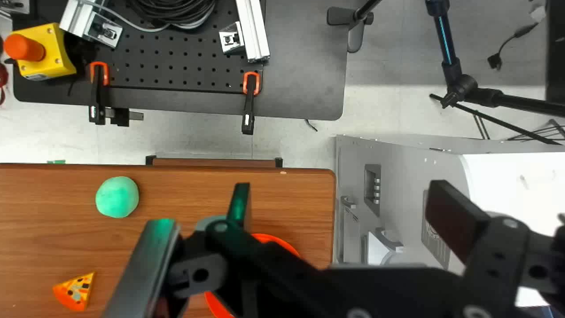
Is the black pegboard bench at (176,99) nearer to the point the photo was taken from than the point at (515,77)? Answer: yep
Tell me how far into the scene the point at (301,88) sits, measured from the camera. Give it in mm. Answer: 583 mm, roughly.
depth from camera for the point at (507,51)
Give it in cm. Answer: Approximately 149.0 cm.
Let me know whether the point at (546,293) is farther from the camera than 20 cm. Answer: nope
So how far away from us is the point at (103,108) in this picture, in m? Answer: I'd say 0.567 m.
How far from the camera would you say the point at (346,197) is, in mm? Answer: It's 1226 mm away.
